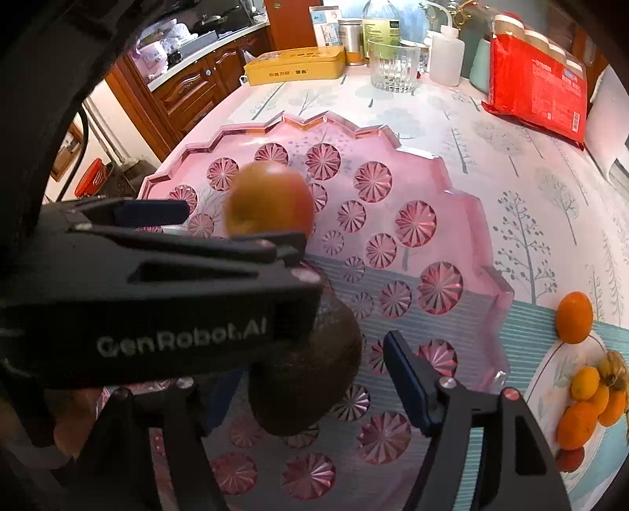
Question: distance from camera to pixel 413,438?
Answer: 0.082 m

Question: Say which is more distant from the camera: pixel 386,185 or pixel 416,343.
Answer: pixel 386,185

Question: Estimate depth: pixel 341,213.
Answer: 0.171 m

